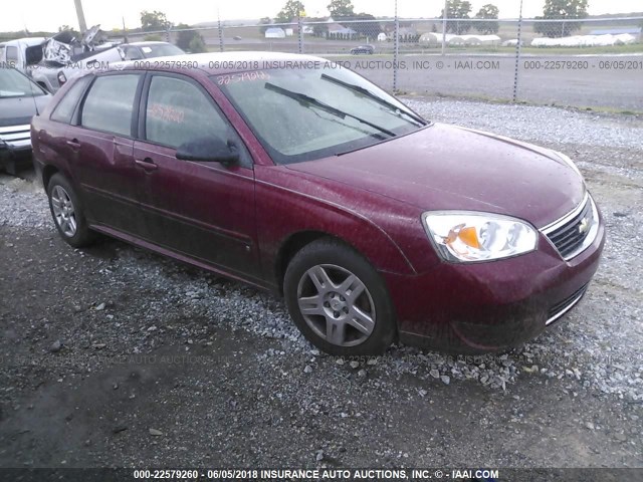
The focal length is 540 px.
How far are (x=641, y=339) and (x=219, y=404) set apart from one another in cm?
248

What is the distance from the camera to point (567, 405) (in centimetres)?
277

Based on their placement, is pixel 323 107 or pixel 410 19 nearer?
pixel 323 107

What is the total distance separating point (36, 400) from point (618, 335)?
3392mm

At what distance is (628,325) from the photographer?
3365 millimetres

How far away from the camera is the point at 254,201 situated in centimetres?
322

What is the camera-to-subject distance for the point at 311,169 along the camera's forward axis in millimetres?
3094

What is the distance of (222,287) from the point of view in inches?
163

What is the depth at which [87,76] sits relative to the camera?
4613 mm

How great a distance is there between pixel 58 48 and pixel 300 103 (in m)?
13.2

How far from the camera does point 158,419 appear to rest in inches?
110

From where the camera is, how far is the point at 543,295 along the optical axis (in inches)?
104

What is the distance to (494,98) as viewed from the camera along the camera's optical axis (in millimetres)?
12047

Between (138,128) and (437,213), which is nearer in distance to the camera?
(437,213)

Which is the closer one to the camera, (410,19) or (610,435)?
(610,435)

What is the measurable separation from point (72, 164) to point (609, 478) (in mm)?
4326

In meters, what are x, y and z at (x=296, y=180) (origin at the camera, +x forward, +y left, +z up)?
(3.05, 0.14, 0.34)

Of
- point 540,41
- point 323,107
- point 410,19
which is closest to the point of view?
point 323,107

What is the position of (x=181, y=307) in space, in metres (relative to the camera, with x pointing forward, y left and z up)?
(3.89, 1.00, -0.48)

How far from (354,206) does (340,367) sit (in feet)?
3.18

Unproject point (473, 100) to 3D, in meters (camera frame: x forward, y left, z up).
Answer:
(11.93, -3.34, 3.07)

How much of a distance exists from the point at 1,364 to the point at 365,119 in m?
2.81

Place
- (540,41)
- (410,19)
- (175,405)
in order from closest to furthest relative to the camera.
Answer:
(175,405), (410,19), (540,41)
